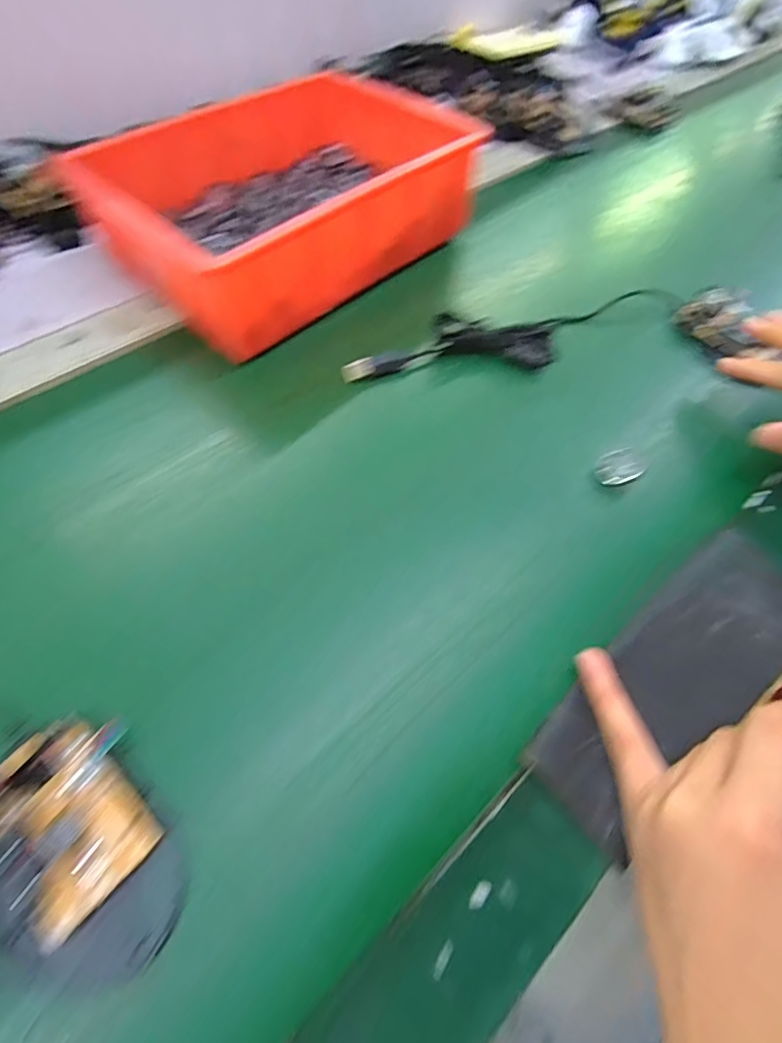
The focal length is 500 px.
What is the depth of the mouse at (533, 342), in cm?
40.2
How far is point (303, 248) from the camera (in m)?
0.39
